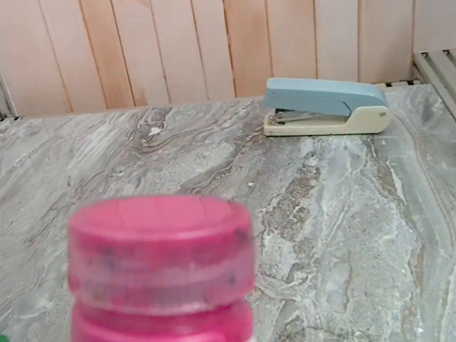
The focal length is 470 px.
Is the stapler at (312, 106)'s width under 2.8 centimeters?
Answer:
No.
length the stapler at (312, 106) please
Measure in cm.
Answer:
13.8 centimeters.
